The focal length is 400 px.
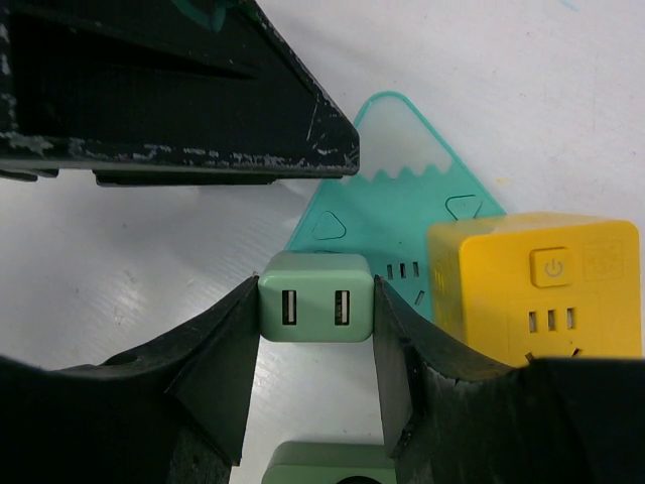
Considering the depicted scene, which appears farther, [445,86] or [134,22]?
[445,86]

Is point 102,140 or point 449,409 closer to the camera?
point 449,409

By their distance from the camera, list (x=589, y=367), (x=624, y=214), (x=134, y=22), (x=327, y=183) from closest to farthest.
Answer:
(x=589, y=367)
(x=134, y=22)
(x=327, y=183)
(x=624, y=214)

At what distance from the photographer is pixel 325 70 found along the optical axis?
0.807 feet

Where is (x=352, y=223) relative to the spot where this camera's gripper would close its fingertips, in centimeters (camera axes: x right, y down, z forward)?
(1.6, -2.6, 4.2)

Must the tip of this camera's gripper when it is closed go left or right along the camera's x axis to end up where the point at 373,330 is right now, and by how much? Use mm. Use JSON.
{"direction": "right", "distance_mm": 20}

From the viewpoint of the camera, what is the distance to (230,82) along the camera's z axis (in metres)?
0.09

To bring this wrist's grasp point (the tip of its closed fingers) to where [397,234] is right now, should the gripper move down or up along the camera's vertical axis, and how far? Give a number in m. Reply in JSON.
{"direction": "up", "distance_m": 0.021}

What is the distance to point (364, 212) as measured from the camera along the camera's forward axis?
19.0cm

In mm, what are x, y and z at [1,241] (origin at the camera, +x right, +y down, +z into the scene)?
(-206, 1, 246)

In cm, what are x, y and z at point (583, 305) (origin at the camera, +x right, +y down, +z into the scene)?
(8.4, 2.2, 13.0)

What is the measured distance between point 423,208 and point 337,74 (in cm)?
11.2

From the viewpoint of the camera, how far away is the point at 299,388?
0.22 meters

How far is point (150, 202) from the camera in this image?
0.24 metres

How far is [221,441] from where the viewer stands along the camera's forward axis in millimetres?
94

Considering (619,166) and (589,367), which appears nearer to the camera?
(589,367)

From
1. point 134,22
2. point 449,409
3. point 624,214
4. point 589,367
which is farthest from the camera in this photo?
point 624,214

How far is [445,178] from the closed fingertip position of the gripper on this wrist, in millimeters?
86

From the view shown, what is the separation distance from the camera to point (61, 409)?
4.4cm

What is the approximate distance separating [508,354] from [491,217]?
0.07 meters

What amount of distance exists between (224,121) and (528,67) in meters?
0.22

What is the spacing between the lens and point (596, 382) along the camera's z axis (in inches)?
1.29

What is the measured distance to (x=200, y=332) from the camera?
0.307 feet

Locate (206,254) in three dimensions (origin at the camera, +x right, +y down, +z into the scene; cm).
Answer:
(-7.4, 0.9, 23.5)

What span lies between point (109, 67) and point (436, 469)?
9.9cm

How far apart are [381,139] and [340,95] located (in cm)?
7.1

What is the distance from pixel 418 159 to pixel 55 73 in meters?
0.15
